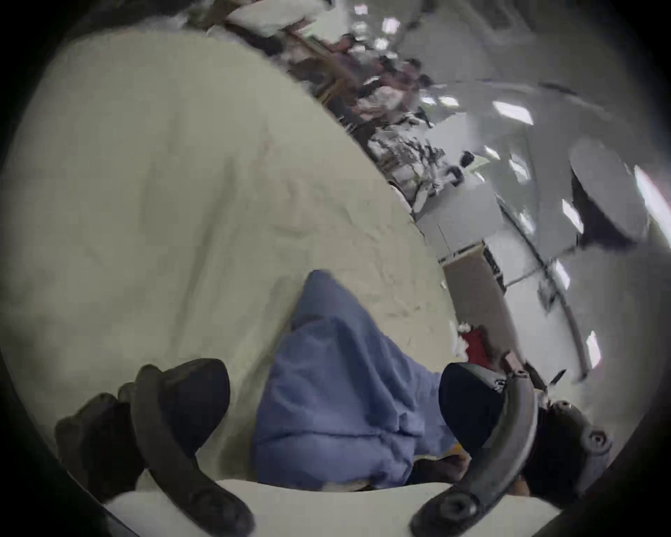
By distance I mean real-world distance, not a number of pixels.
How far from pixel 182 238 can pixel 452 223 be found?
3696 mm

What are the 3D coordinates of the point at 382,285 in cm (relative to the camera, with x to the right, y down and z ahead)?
(7.8, 2.7, 33.0)

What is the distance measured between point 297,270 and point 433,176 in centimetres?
264.2

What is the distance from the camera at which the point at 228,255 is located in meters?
0.133

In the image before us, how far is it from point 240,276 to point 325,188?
243mm

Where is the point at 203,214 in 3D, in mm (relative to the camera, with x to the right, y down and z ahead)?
(-102, -42, 128)

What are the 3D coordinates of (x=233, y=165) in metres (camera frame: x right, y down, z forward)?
(-0.108, -0.109, 0.174)

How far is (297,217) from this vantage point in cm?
22.3

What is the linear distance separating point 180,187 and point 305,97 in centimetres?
83.0

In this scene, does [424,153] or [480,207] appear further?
[480,207]

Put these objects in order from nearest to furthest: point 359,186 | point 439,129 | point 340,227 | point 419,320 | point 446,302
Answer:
1. point 340,227
2. point 419,320
3. point 359,186
4. point 446,302
5. point 439,129

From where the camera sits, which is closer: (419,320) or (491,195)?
(419,320)

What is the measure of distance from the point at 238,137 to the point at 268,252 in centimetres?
17.2

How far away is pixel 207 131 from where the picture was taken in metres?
0.159

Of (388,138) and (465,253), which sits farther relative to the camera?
(388,138)

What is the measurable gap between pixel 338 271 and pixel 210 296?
0.155 meters

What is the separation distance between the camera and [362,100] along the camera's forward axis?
5.587 feet

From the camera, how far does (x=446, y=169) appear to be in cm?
215.6

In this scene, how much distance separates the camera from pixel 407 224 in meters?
0.835

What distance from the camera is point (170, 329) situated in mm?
80

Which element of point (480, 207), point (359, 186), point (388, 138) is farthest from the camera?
point (388, 138)

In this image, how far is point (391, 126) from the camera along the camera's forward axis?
2.903 meters

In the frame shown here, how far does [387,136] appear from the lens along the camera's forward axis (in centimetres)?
306.5
